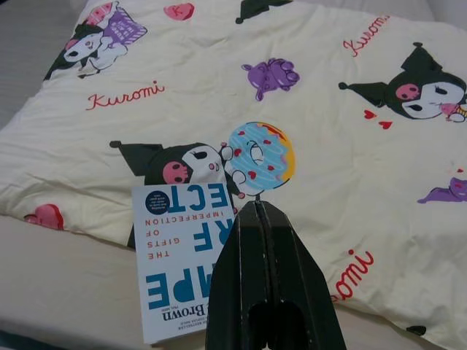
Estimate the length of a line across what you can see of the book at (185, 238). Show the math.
Physical size ~ 19.4 cm
Endpoints: (181, 184), (193, 332)
Size in pixels = sqrt((193 - 181)**2 + (332 - 184)**2) = 148 px
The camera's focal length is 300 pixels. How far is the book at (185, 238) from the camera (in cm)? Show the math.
Distance = focal length * physical size / size in pixels = 300 * 19.4 / 148 = 39.3 cm
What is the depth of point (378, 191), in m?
0.45
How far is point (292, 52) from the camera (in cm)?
62.5
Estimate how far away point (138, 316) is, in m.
0.39
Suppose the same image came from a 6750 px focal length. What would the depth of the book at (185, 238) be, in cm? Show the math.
Distance = focal length * physical size / size in pixels = 6750 * 19.4 / 148 = 884.8 cm
